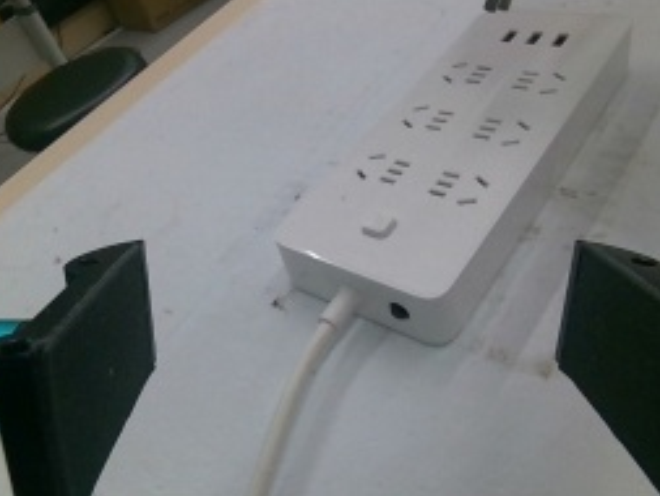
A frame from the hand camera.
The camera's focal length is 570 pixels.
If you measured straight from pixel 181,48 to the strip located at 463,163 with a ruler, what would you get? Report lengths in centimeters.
~35.5 centimeters
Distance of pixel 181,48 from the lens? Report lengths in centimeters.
Maybe 51.7 centimeters.
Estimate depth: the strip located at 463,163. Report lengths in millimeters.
Somewhere near 258 millimeters.
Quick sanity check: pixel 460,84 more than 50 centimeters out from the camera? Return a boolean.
false
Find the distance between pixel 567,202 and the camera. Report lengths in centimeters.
Somewhere near 26.6 centimeters.
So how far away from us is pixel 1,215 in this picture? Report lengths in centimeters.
Depth: 38.8 centimeters.
